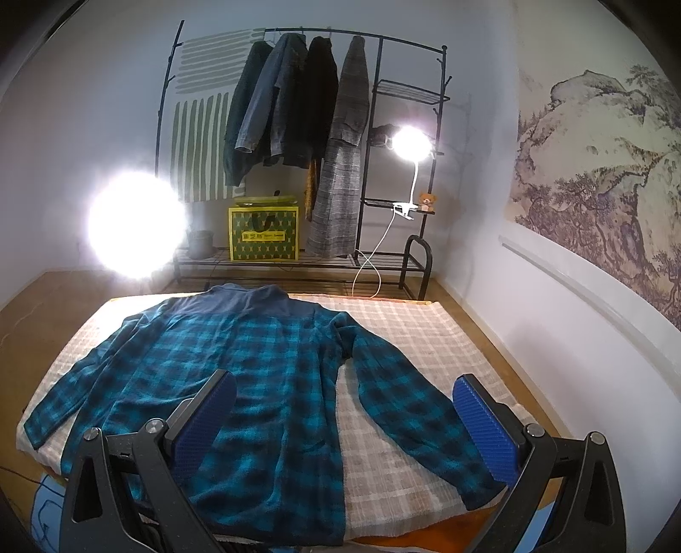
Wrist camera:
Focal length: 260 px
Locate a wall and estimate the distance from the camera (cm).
(532,298), 95.5 centimeters
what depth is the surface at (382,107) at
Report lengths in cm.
129.6
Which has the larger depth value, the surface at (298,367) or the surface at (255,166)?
surface at (255,166)
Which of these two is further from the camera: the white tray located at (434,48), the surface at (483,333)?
White tray not found.
